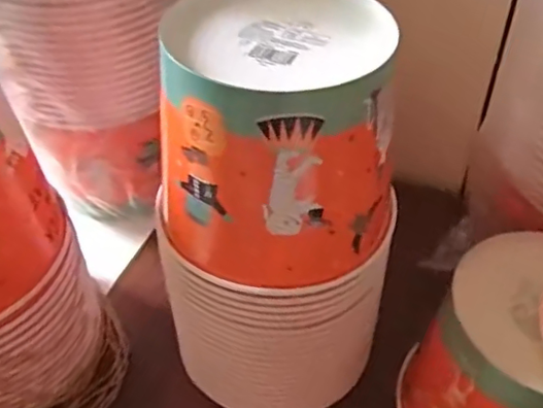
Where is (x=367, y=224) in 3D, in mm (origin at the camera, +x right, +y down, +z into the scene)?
(58, 12, 373)

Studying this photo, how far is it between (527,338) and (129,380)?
30.8 centimetres

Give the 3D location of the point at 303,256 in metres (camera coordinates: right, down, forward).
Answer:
(0.019, 0.031, 0.374)

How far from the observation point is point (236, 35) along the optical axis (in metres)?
0.35

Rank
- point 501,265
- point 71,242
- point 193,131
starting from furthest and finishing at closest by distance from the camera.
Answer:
point 71,242 > point 501,265 > point 193,131

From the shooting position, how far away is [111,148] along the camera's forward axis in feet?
1.84

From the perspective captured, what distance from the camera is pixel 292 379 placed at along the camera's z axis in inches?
19.46

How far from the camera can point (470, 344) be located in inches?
14.94

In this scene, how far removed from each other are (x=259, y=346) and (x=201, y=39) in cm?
24.6

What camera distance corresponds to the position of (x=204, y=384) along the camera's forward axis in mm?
484

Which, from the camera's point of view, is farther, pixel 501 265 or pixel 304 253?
pixel 501 265

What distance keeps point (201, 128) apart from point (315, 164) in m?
0.06

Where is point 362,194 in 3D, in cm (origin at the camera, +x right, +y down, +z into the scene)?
(5.2, -0.6, 35.3)

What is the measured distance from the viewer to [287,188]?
33.1 cm

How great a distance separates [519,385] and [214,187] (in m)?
0.21

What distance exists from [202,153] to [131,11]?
0.689ft

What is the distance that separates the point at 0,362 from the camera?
437 millimetres

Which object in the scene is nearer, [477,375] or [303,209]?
[303,209]

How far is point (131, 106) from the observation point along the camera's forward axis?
545 mm

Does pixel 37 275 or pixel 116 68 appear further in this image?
pixel 116 68

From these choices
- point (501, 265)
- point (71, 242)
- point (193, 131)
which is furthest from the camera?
point (71, 242)

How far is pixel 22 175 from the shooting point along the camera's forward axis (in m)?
0.40

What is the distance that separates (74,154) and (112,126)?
0.136ft
